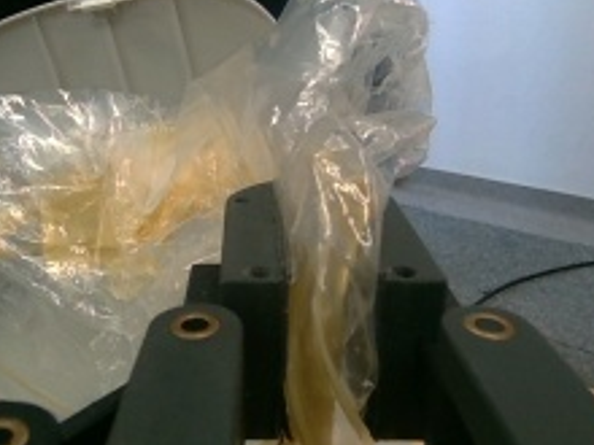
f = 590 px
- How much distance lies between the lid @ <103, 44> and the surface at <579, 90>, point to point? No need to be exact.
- 1.6 m
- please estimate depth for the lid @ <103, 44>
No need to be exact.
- 0.3 m
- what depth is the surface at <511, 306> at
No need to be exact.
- 1.5 m
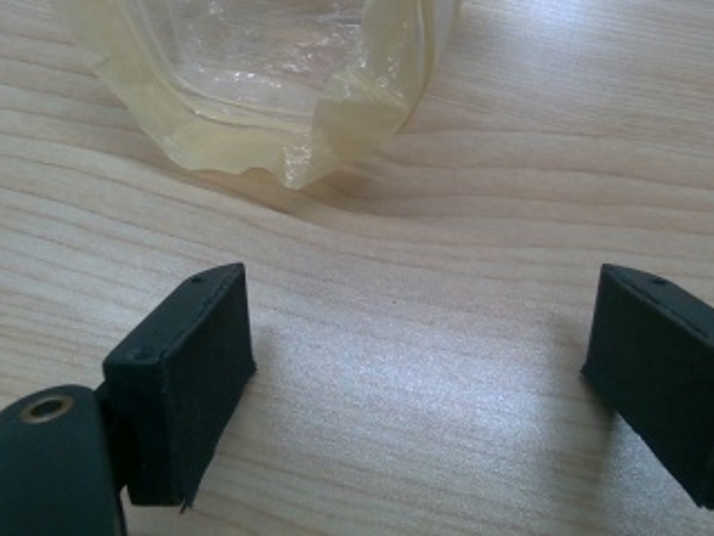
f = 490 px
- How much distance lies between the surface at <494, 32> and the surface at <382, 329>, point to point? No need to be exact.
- 0.1 m
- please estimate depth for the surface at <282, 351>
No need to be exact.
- 0.1 m
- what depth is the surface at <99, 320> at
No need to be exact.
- 0.1 m
